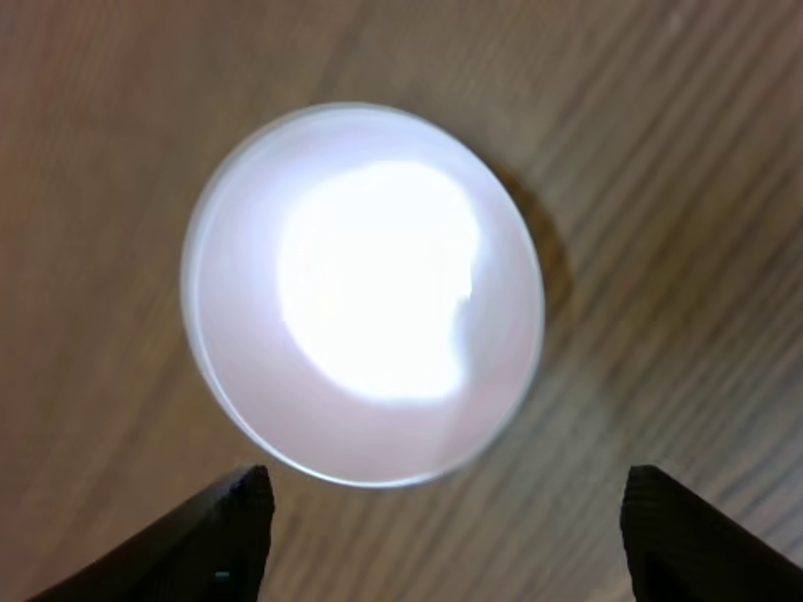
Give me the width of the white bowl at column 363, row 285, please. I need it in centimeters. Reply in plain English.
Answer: Around 13.0 centimeters across.
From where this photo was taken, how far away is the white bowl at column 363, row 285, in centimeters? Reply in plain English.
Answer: About 21.7 centimeters from the camera.
